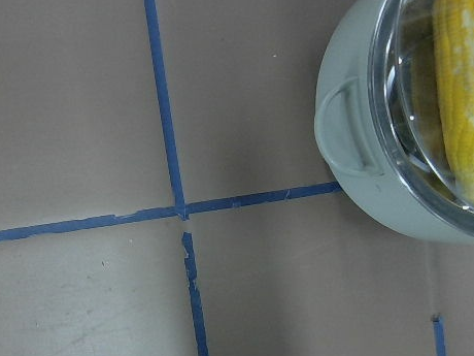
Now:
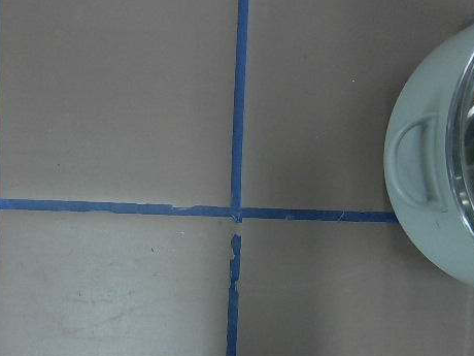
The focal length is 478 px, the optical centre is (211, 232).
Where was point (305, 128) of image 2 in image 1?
[235, 112]
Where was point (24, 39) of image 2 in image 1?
out of view
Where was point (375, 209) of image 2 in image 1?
[319, 182]
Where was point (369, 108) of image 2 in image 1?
[295, 81]
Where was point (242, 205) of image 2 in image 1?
[186, 202]
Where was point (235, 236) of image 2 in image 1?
[185, 234]
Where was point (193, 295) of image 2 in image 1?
[153, 302]
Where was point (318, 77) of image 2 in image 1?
[239, 58]
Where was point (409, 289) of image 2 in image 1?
[367, 254]
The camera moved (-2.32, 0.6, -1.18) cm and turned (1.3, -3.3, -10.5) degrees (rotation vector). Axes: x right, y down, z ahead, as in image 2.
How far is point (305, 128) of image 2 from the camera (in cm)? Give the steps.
Match in image 1: (235, 112)
Lens distortion: small
Without the rotation = (235, 112) rotated by (-1.3, 3.3, 10.5) degrees = (283, 132)
Disparity in x = 283 - 305 = -22 px
Pixels from centre = 283 - 211 = 72 px
Depth = (focal length * move right - pixels from centre * move ahead) / disparity = (478 * (-2.32) - 72 * (-1.18)) / (-22) = (-1108.96 - (-84.96)) / (-22) = -1024 / (-22) = 46.5 cm
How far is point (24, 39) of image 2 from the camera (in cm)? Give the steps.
Match in image 1: out of view, so can't triangulate
Depth by eye ~ 45.4 cm
